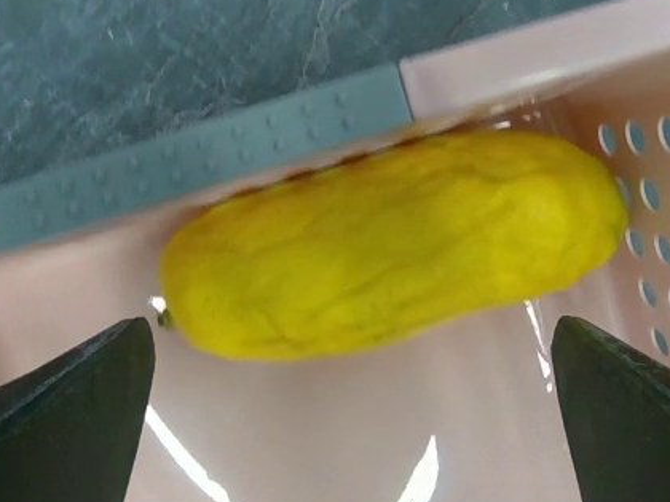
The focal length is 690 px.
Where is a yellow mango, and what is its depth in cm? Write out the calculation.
Position in the image: (461, 223)
Edges: (168, 314), (612, 178)
Apparent span = √((612 - 168)² + (314 - 178)²) = 464 px
Actual span ≈ 11.6 cm
Distance = focal length × actual span / apparent span = 690 × 11.6 / 464 = 17.2 cm
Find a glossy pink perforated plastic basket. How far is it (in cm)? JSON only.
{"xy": [353, 498], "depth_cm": 21.7}
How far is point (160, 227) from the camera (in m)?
0.202
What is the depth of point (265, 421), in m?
0.212
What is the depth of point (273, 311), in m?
0.165
